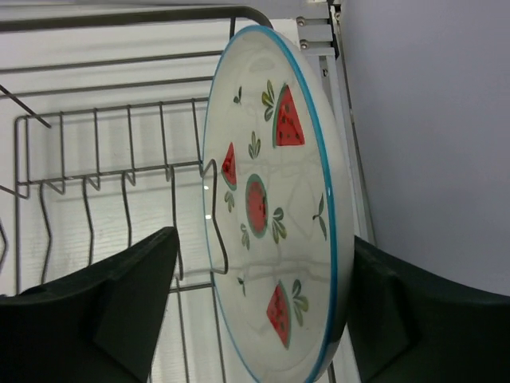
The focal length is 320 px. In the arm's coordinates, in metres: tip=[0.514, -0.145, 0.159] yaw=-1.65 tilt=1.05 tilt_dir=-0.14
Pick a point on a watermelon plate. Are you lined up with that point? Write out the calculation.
Watermelon plate: pixel (271, 207)
Going straight down, the gripper lands at: (244, 239)
Offset right in the picture: about 0.013 m
Offset up in the picture: about 0.015 m
Picture right, in the arm's axes = (cos(yaw), sin(yaw)) = (cos(-1.65), sin(-1.65)) = (-0.079, -0.997)
Picture up, in the arm's axes = (-sin(yaw), cos(yaw)) = (0.997, -0.079)
Move = offset right * picture right + offset up * picture up = 0.013 * (-0.079, -0.997) + 0.015 * (0.997, -0.079) = (0.014, -0.014) m
Target = tip + move = (0.514, -0.145) + (0.014, -0.014) = (0.528, -0.159) m
Length of the move = sqrt(0.014^2 + (-0.014)^2) = 0.01980 m
Lined up (within 0.02 m)? 0.01980 < 0.02, so yes
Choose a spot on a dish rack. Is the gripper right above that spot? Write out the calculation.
Dish rack: pixel (96, 159)
Going straight down, the gripper lands at: (244, 239)
Offset right in the picture: about -0.137 m
Offset up in the picture: about 0.078 m
Picture right, in the arm's axes = (cos(yaw), sin(yaw)) = (cos(-1.65), sin(-1.65)) = (-0.079, -0.997)
Picture up, in the arm's axes = (-sin(yaw), cos(yaw)) = (0.997, -0.079)
Move = offset right * picture right + offset up * picture up = -0.137 * (-0.079, -0.997) + 0.078 * (0.997, -0.079) = (0.089, 0.130) m
Target = tip + move = (0.514, -0.145) + (0.089, 0.130) = (0.603, -0.015) m
Length of the move = sqrt(0.089^2 + 0.130^2) = 0.158 m
Lined up (within 0.02 m)? 0.158 >= 0.02, so no
